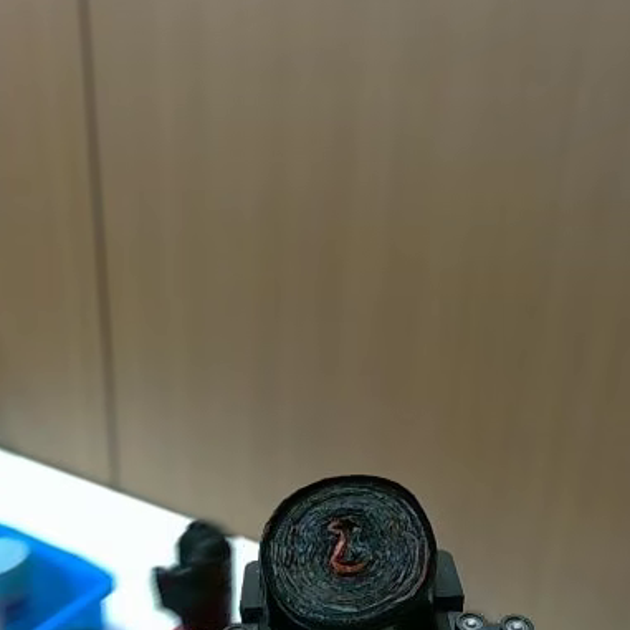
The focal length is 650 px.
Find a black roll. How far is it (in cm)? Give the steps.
Pixel: (349, 544)
Opposite edges: (268, 601), (431, 591)
Size in the image = √((431 − 268)² + (601 − 591)²) = 163 px
Real size ≈ 3.4 cm
Distance from the camera = focal length × real size / size in the image = 650 × 3.4 / 163 = 13.6 cm
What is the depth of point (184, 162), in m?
0.582
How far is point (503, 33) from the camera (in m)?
0.439
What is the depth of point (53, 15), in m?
0.591
